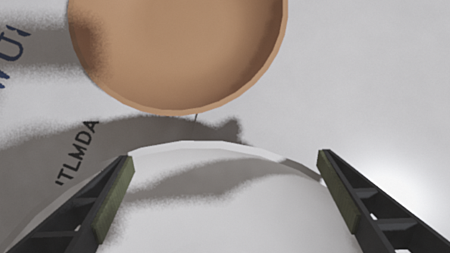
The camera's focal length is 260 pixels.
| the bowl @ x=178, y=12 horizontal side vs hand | left |
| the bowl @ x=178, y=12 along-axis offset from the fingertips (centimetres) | 9 |
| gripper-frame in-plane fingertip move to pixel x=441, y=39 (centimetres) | right 14; up 3 |
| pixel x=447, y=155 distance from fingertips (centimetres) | 14 |
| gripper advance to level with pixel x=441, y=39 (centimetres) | 8 |
